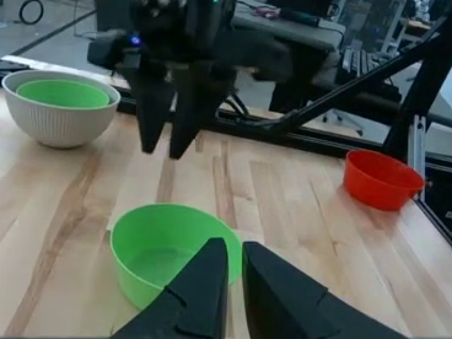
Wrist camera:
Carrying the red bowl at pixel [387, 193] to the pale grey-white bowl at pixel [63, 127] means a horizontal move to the left in the frame.
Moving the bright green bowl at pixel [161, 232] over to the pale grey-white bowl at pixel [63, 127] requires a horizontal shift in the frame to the left.
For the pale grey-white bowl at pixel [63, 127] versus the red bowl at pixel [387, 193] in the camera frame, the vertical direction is up.
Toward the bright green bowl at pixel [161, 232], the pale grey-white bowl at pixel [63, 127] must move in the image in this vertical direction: down.
